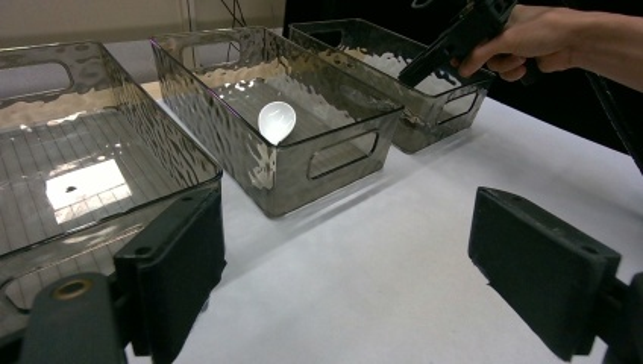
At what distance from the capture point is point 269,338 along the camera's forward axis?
0.679ft

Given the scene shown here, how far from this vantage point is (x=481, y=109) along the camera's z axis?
524 millimetres

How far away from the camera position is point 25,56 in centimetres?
30.6

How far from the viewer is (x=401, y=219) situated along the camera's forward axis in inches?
12.12

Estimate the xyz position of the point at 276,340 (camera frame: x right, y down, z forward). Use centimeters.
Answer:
(-2.8, 10.0, 20.7)

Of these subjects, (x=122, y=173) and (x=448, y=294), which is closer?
(x=448, y=294)

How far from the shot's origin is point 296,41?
1.557ft

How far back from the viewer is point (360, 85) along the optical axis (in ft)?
1.155

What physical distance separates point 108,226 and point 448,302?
228mm

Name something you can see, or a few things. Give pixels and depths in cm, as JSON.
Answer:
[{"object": "spoon", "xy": [275, 120], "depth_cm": 37.6}]

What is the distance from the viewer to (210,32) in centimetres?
41.3

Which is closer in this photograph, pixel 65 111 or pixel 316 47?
pixel 65 111

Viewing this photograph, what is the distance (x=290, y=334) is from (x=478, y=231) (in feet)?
0.518

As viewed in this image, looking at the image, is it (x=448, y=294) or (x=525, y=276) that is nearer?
(x=525, y=276)

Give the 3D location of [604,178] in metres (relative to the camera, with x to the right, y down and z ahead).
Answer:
(0.360, -0.005, 0.415)

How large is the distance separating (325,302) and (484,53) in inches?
12.13

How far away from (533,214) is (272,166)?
7.55 inches

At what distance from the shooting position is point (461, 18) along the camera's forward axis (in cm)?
34.4
